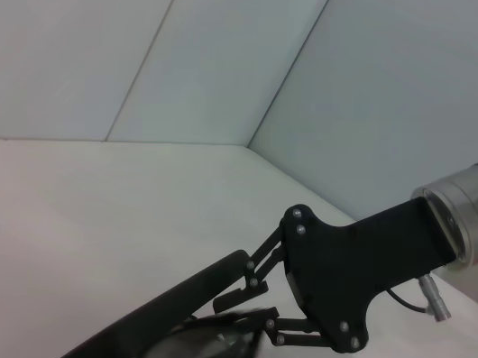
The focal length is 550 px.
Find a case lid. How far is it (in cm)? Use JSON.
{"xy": [150, 317], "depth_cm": 25.2}
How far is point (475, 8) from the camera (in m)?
0.855
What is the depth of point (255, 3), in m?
0.763
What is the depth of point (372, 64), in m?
0.923
